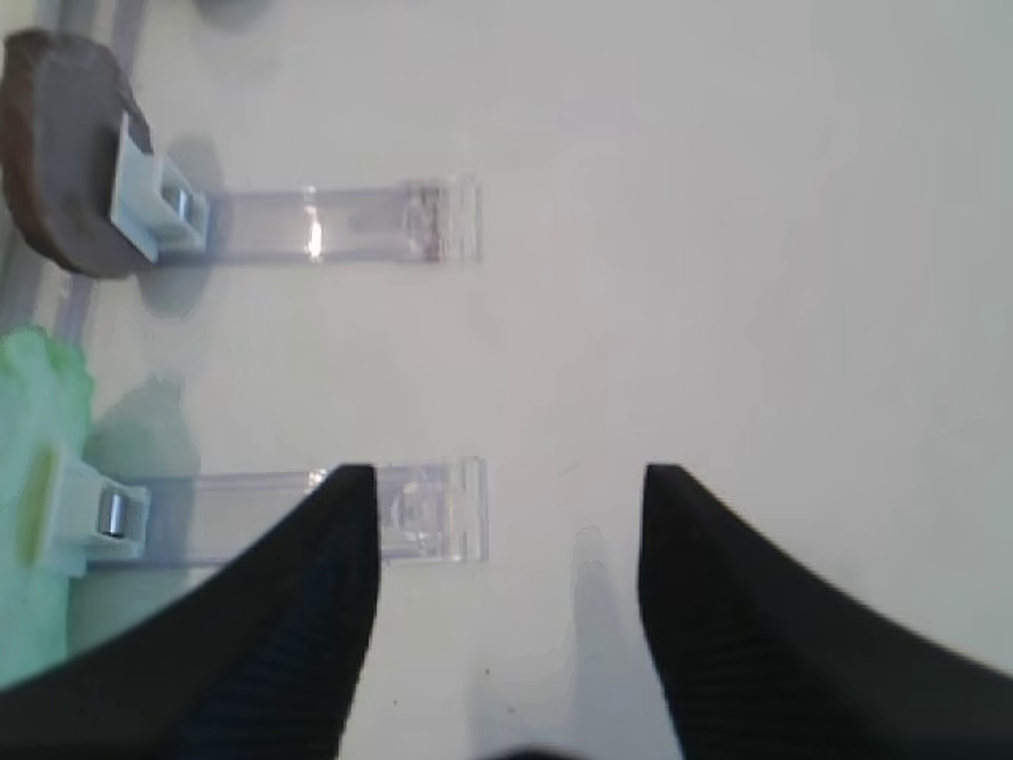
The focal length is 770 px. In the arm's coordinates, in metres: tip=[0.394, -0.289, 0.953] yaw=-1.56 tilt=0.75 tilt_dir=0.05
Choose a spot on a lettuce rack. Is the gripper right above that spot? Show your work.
Lettuce rack: pixel (410, 515)
Where the gripper would land: (523, 594)
Error right in the image ≈ -0.043 m
Error up in the image ≈ 0.028 m
Image right, in the arm's axes = (cos(yaw), sin(yaw)) = (cos(-1.56), sin(-1.56)) = (0.011, -1.000)
Image up, in the arm's axes = (-sin(yaw), cos(yaw)) = (1.000, 0.011)
Move = error right · image right + error up · image up = -0.043 · (0.011, -1.000) + 0.028 · (1.000, 0.011) = (0.028, 0.043) m
New position = tip + move = (0.394, -0.289) + (0.028, 0.043) = (0.422, -0.246) m
Length of the move = √(0.028² + 0.043²) = 0.051 m
Lined up (within 0.02 m)? 0.051 ≥ 0.02, so no
